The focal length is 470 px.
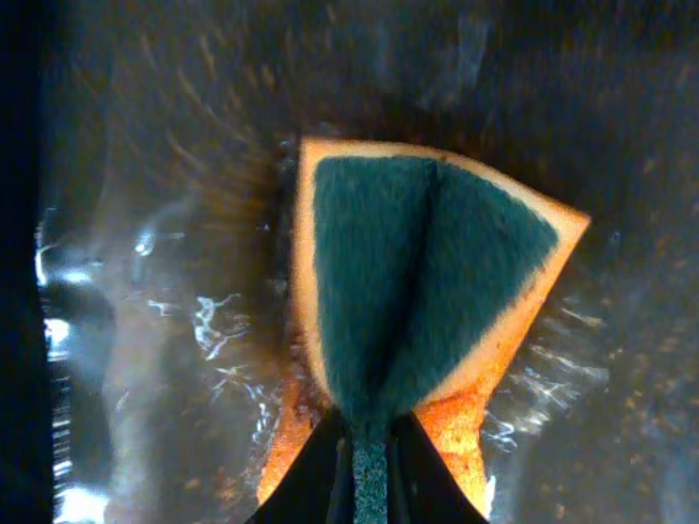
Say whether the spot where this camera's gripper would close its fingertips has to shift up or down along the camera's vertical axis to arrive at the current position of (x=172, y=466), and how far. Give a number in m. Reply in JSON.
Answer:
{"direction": "down", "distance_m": 0.020}

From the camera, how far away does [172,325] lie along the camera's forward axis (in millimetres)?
115

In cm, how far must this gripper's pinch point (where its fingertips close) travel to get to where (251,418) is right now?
3.7

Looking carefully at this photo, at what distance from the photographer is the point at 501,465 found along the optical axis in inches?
4.64

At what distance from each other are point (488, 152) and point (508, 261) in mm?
24

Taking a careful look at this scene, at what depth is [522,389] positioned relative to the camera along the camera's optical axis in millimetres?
110

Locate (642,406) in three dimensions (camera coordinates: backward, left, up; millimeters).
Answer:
(-112, -72, -36)

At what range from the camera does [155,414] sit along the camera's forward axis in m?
0.122

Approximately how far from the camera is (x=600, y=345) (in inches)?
4.26

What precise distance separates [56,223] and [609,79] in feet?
0.406

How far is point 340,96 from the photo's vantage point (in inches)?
3.86

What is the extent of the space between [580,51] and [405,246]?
0.053m

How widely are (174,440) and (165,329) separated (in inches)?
1.22

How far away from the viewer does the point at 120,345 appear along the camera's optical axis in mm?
118

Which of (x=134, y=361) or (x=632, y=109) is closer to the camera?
(x=632, y=109)

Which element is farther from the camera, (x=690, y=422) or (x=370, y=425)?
(x=690, y=422)

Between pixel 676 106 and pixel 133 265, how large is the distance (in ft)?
0.405

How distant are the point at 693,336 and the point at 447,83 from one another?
0.082m

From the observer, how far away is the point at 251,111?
10.1cm

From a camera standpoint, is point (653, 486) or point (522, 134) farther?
point (653, 486)

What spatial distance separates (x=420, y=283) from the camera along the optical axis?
9.0cm

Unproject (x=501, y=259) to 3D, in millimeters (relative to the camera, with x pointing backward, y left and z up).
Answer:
(-90, -29, 0)

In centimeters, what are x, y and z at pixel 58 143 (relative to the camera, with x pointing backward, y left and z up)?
(-10.5, 6.3, 2.6)

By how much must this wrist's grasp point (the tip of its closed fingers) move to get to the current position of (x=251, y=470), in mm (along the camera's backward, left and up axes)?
(-29, 28, -21)

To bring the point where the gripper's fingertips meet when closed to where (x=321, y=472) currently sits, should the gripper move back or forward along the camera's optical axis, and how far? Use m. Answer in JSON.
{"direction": "back", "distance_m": 0.029}
